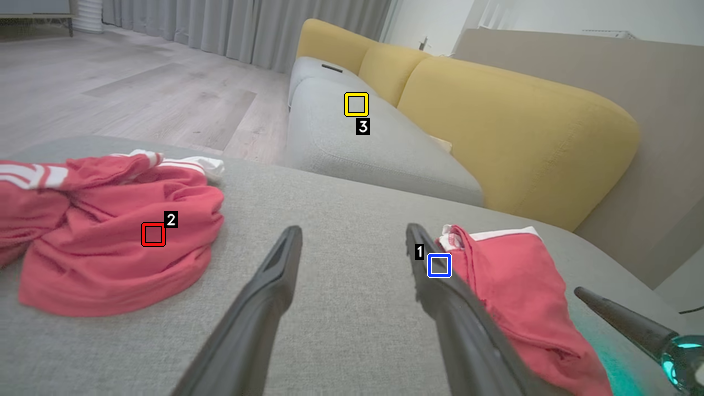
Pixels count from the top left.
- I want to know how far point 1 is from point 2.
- Looks like 19.8 cm.
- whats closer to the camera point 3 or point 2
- Going with point 2.
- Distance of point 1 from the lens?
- It's roughly 8.2 cm from the lens.
